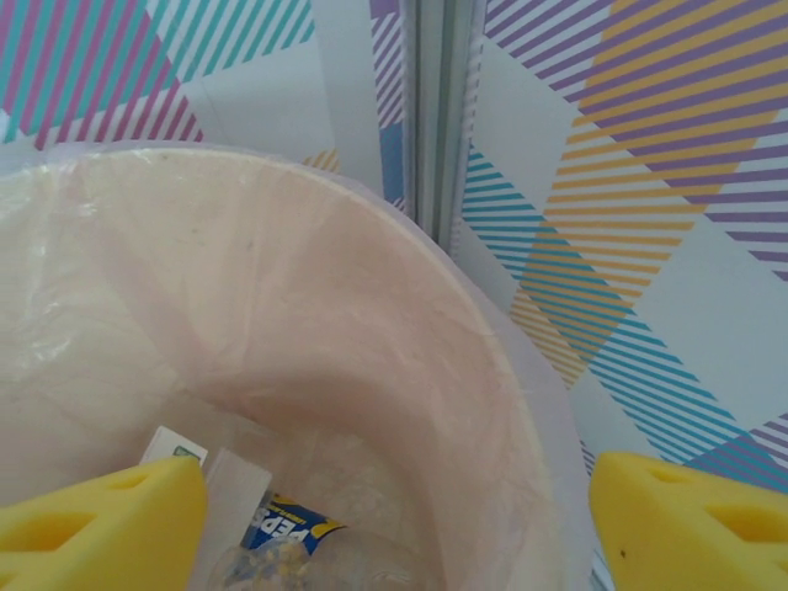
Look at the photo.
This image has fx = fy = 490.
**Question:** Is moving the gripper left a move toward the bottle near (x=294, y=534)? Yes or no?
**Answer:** yes

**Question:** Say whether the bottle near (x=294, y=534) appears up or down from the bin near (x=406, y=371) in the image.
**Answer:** down

